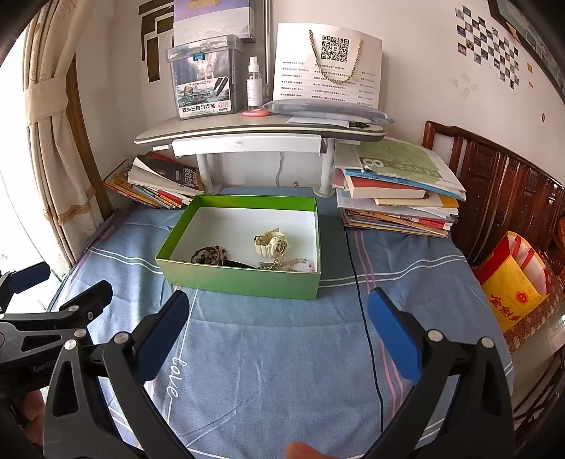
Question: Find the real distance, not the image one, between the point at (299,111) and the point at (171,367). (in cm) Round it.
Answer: ~47 centimetres

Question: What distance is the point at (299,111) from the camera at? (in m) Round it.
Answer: ~0.34 metres

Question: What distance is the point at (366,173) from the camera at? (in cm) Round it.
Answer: ~39 centimetres

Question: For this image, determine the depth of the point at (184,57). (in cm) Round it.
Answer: ~32 centimetres

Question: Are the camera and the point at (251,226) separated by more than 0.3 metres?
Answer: yes

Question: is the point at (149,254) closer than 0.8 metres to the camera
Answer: yes

